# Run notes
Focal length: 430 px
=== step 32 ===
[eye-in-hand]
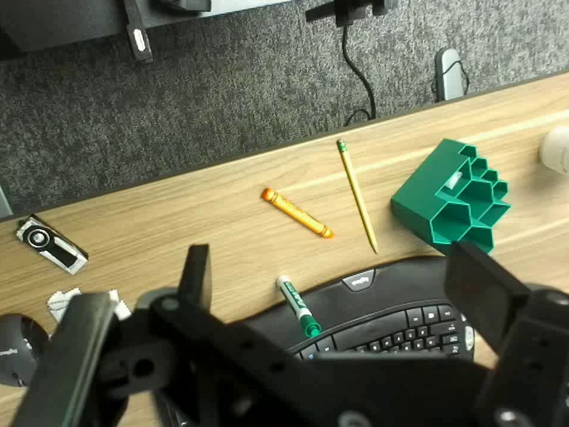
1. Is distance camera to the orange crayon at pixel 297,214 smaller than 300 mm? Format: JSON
{"value": false}
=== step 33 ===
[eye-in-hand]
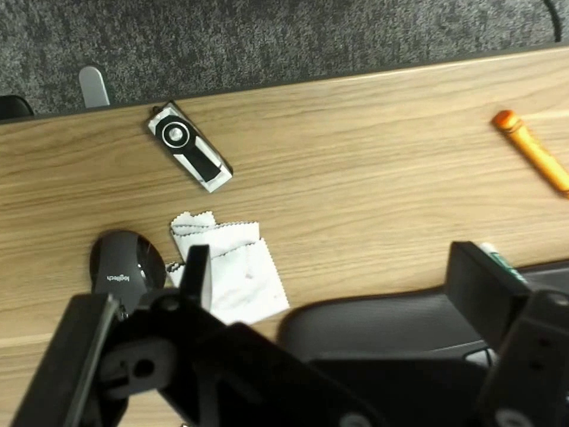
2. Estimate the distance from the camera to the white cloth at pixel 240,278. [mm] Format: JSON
{"value_mm": 430}
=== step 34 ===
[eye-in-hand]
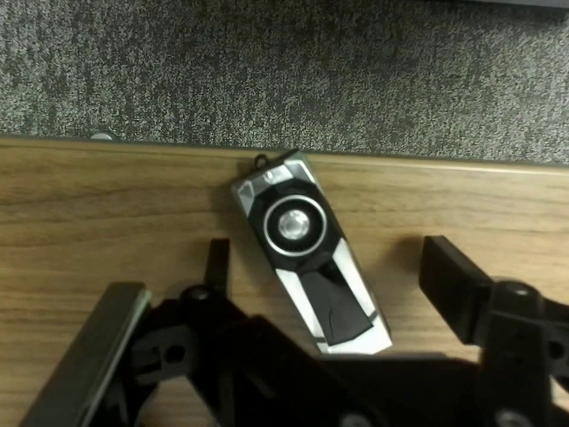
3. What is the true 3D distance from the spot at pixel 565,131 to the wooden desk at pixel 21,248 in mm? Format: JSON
{"value_mm": 1015}
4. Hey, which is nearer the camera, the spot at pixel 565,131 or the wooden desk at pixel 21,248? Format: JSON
{"value": "wooden desk at pixel 21,248"}
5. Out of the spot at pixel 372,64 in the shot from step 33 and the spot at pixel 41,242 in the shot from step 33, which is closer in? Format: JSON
{"value": "spot at pixel 41,242 in the shot from step 33"}
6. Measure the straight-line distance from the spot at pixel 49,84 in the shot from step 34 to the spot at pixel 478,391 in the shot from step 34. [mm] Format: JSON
{"value_mm": 975}
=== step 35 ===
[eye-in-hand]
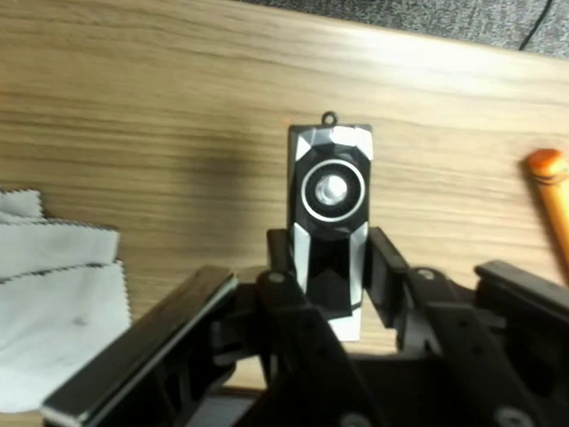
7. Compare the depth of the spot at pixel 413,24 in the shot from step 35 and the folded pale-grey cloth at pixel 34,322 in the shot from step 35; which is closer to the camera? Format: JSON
{"value": "folded pale-grey cloth at pixel 34,322 in the shot from step 35"}
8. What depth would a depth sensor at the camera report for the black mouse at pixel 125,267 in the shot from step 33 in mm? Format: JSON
{"value_mm": 374}
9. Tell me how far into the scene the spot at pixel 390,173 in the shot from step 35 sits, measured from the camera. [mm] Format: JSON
{"value_mm": 248}
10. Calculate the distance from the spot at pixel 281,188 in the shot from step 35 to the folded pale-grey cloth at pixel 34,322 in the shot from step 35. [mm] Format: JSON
{"value_mm": 158}
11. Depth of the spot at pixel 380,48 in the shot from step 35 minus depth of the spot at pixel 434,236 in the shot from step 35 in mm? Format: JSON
{"value_mm": -39}
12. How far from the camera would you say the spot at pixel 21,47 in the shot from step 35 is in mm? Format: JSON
{"value_mm": 203}
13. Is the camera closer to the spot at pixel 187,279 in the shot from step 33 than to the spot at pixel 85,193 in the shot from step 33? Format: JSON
{"value": true}
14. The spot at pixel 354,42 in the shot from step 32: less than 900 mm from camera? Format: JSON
{"value": false}
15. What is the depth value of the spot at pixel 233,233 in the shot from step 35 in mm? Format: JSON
{"value_mm": 249}
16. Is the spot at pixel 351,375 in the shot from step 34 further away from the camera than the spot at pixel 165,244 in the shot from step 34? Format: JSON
{"value": false}
